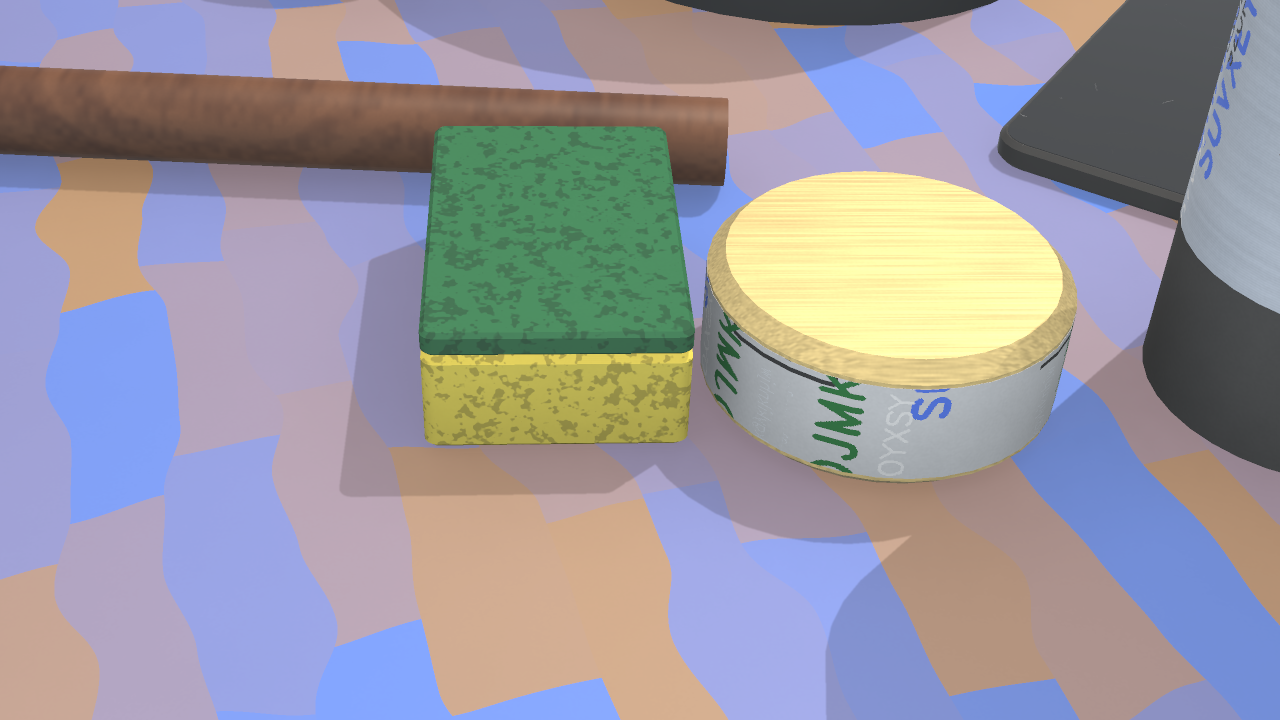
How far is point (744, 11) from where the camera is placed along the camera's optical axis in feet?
1.787

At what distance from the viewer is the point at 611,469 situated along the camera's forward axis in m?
0.359

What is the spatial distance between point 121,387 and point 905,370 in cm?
18.1

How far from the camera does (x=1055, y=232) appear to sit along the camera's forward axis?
44.5 centimetres

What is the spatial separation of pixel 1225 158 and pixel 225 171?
0.875 feet

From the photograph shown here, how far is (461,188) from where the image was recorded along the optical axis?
0.390m

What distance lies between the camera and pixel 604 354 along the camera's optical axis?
35.0 cm

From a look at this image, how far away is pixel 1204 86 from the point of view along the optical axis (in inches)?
19.70

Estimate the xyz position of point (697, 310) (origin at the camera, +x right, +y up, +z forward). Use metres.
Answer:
(0.015, 0.013, 0.409)

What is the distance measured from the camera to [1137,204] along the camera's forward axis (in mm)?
455

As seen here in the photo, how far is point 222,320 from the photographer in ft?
1.307

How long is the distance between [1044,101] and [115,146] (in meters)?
0.273

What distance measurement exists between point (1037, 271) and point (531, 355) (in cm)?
11.7

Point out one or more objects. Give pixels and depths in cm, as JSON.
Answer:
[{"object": "can", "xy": [885, 326], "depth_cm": 34.7}]

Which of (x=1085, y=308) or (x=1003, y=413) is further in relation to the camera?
(x=1085, y=308)

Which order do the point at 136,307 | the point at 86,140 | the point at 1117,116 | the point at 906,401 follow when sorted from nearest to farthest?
the point at 906,401 < the point at 136,307 < the point at 86,140 < the point at 1117,116

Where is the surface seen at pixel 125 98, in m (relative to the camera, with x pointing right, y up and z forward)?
(-0.141, 0.072, 0.439)
